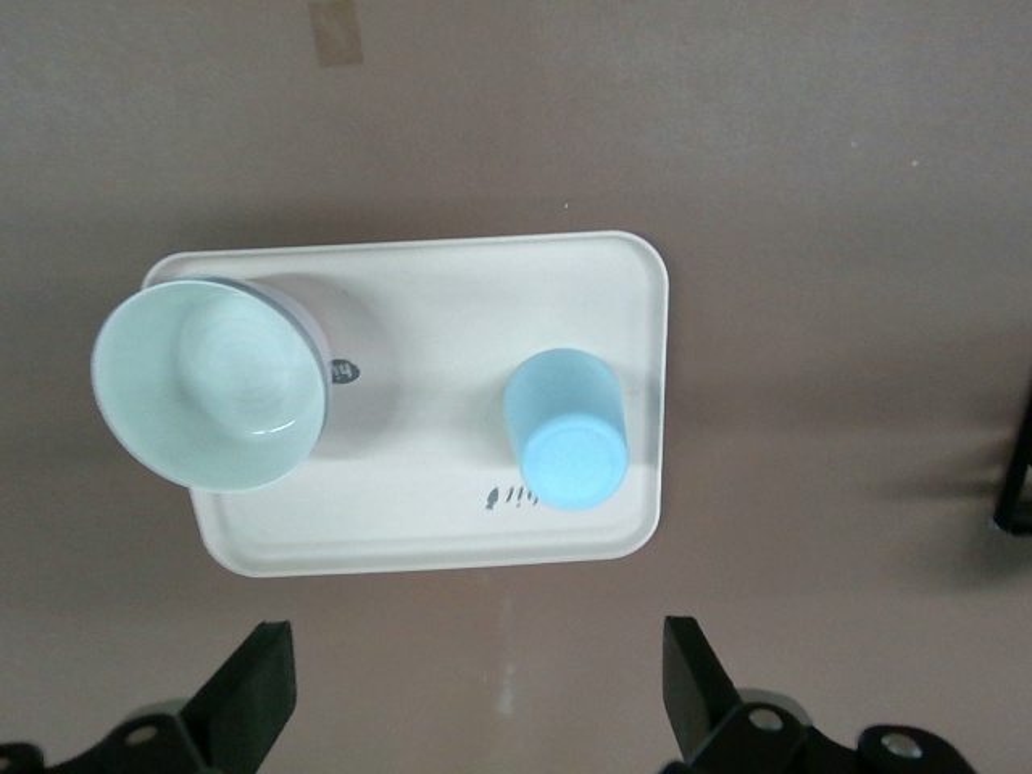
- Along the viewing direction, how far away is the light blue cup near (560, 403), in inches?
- 12.9 in
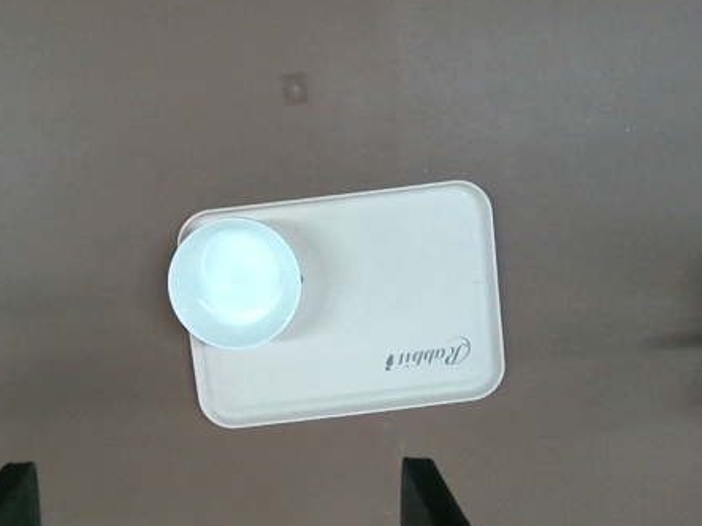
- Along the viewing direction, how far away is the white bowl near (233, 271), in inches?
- 23.2 in
